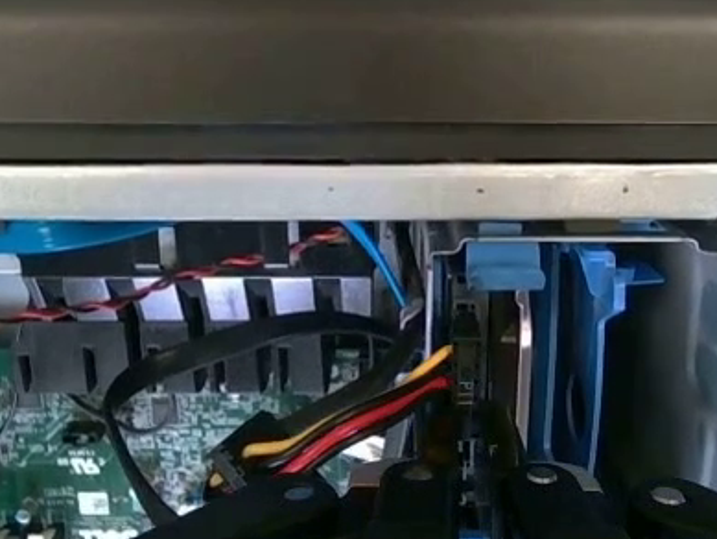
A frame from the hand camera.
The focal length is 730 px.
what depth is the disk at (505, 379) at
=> I'd say 172 millimetres.
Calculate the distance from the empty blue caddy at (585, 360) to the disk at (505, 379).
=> Roughly 37 millimetres.
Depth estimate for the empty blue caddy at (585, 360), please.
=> It's about 197 millimetres away.
